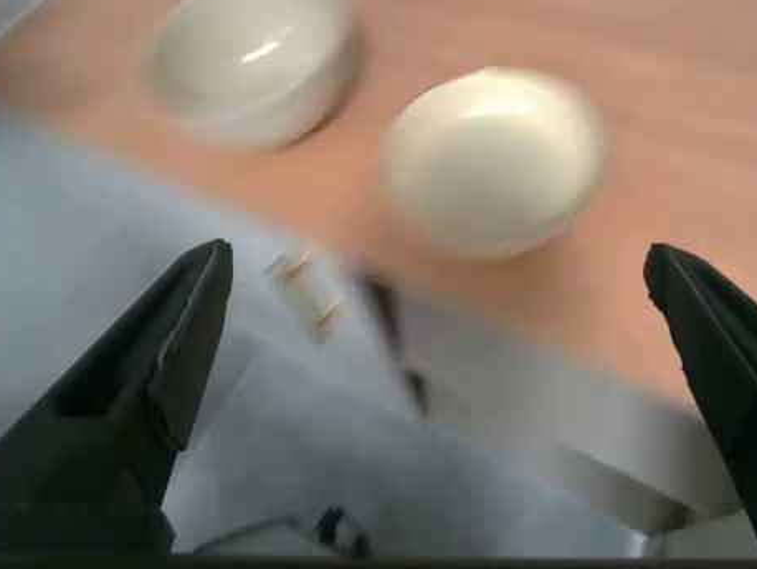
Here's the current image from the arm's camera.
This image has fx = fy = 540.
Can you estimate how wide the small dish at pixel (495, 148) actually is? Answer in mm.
Approx. 144 millimetres

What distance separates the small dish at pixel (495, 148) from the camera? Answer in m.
Approx. 0.346 metres

